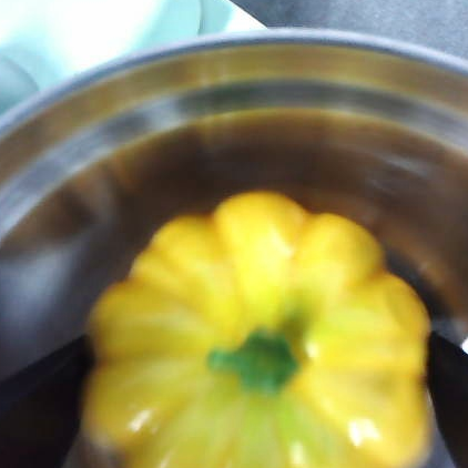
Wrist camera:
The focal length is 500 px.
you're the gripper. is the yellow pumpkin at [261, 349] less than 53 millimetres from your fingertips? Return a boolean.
True

